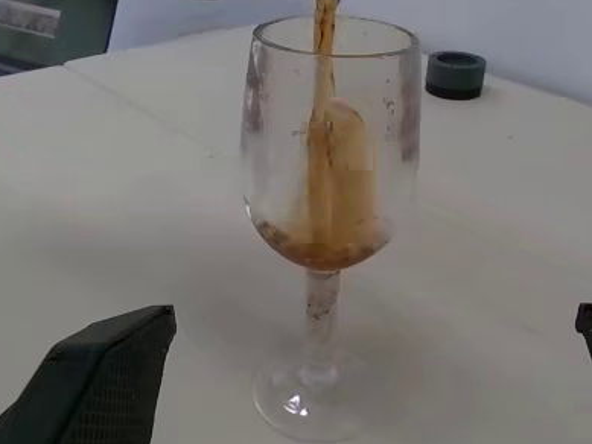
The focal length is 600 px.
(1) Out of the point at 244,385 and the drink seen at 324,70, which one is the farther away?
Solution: The point at 244,385.
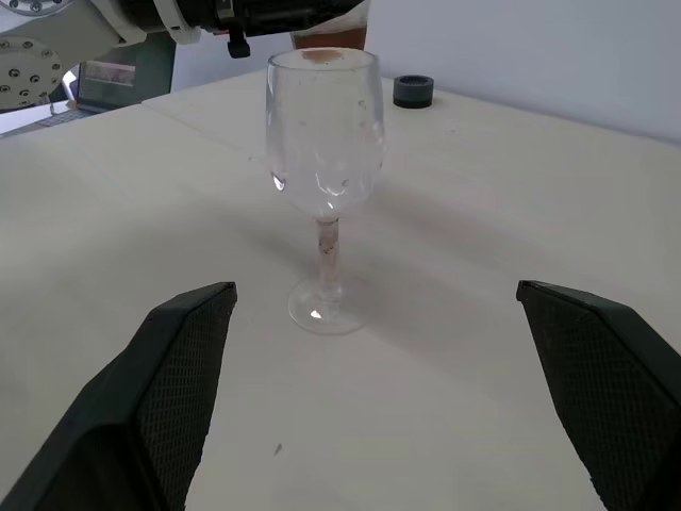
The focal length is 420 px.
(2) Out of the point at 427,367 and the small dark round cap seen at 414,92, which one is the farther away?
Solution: The small dark round cap seen at 414,92.
